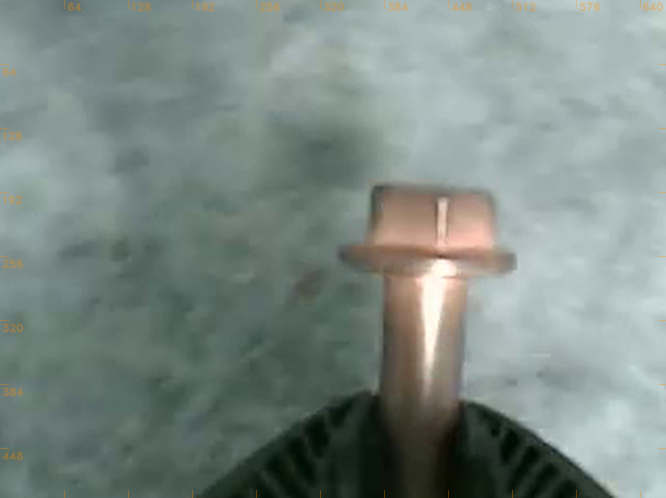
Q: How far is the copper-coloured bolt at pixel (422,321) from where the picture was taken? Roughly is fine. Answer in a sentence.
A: The copper-coloured bolt at pixel (422,321) sits about 12 cm away.
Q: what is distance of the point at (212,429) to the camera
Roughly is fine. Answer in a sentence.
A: I'd say 15 cm.
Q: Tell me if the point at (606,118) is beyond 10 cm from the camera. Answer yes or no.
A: Yes.
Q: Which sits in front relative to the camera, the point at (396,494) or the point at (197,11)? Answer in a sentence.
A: The point at (396,494) is in front.
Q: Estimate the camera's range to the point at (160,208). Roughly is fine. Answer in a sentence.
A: It's about 17 cm away.
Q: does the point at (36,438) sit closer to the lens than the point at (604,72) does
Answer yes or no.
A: Yes.
